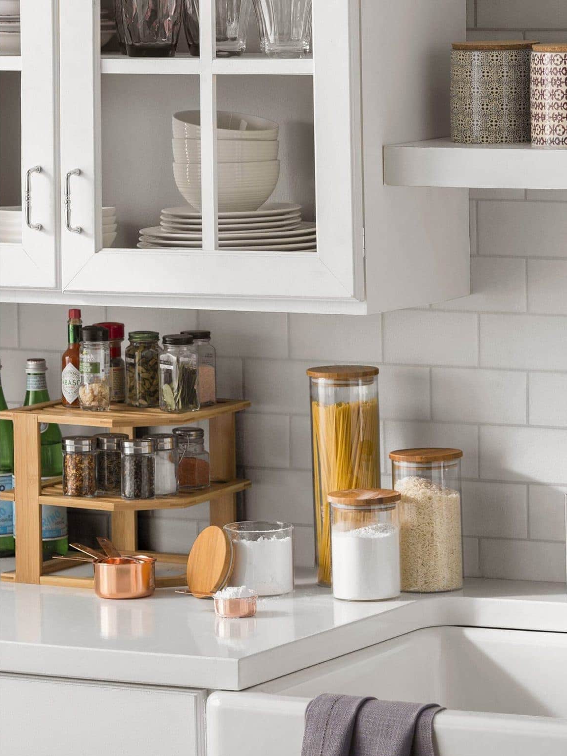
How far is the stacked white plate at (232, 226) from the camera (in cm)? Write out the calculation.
Edge pixels: (139, 231), (316, 231)
Actual size ~ 24.4 cm
Size in the image = 316 - 139 = 177 px
Focal length ~ 2560 px
Distance = focal length * actual size / size in the image = 2560 * 24.4 / 177 = 352.9 cm
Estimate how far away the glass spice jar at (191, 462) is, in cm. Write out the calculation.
Edge pixels: (188, 426), (193, 490)
Actual size ~ 10.0 cm
Size in the image = sqrt((193 - 188)**2 + (490 - 426)**2) = 64 px
Distance = focal length * actual size / size in the image = 2560 * 10.0 / 64 = 400.0 cm
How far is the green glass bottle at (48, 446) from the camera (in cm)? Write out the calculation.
Edge pixels: (33, 358), (60, 554)
Actual size ~ 32.2 cm
Size in the image = sqrt((60 - 33)**2 + (554 - 358)**2) = 198 px
Distance = focal length * actual size / size in the image = 2560 * 32.2 / 198 = 416.3 cm
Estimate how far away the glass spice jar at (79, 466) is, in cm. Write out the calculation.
Edge pixels: (79, 435), (79, 496)
Actual size ~ 9.4 cm
Size in the image = 496 - 435 = 61 px
Distance = focal length * actual size / size in the image = 2560 * 9.4 / 61 = 394.5 cm
